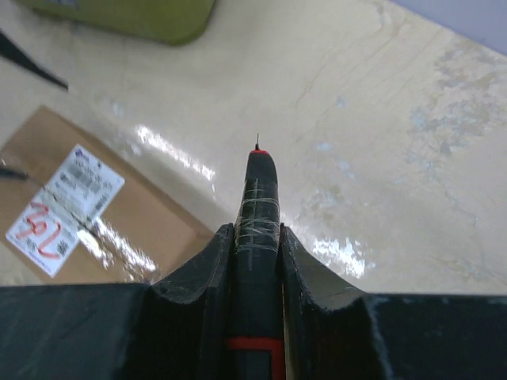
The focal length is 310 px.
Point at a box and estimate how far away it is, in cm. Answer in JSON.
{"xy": [87, 221], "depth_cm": 33.9}
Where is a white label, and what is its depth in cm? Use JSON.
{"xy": [83, 186], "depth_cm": 34.7}
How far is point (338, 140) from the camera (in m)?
0.431
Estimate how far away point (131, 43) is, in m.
0.478
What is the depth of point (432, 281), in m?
0.392
